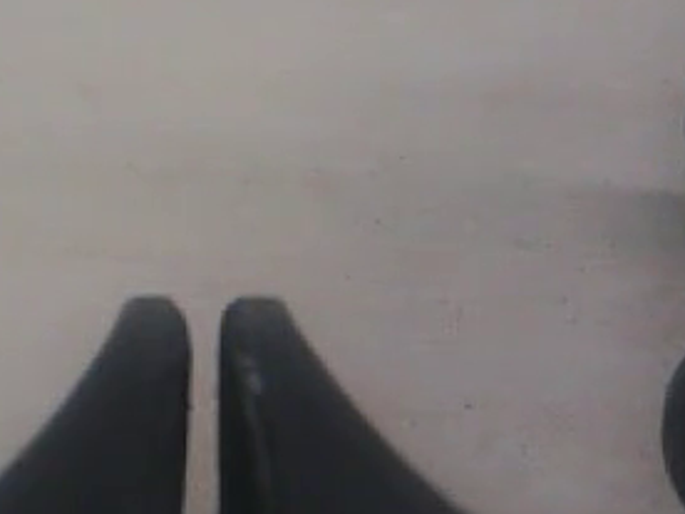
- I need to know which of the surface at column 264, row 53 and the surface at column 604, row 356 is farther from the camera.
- The surface at column 264, row 53.
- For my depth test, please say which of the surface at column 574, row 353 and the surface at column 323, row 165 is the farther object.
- The surface at column 323, row 165.
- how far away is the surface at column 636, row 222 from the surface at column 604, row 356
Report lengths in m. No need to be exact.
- 0.07 metres.
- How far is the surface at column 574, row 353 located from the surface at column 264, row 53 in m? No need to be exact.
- 0.21 metres.
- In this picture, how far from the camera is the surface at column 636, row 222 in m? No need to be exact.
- 0.44 metres.
